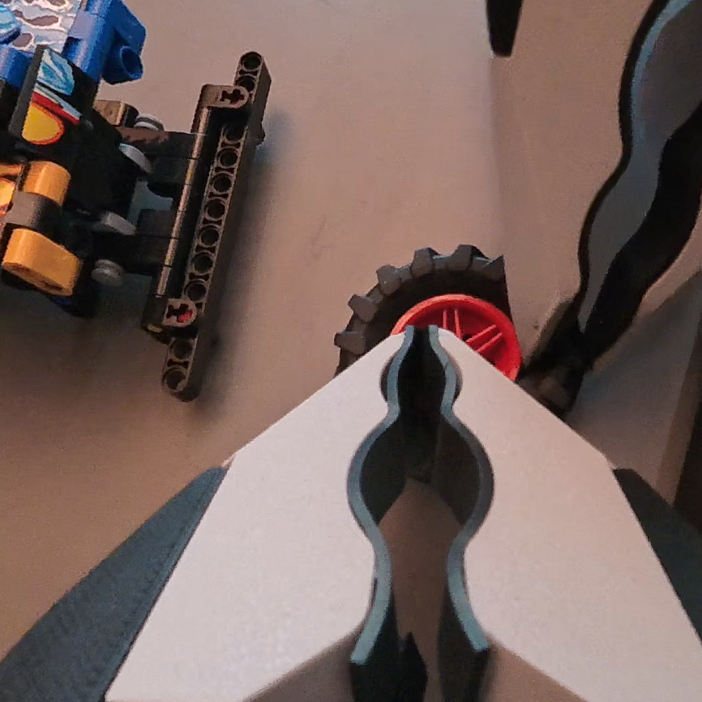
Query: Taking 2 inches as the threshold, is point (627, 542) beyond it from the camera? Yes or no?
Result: Yes
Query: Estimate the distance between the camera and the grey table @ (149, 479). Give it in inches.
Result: 6.9 inches
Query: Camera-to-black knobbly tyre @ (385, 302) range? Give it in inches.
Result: 6.2 inches
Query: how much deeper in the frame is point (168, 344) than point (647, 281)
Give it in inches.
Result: 2.5 inches
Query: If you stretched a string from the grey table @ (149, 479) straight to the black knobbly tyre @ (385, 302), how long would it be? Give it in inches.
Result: 3.1 inches
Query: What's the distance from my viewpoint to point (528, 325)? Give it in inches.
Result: 5.2 inches
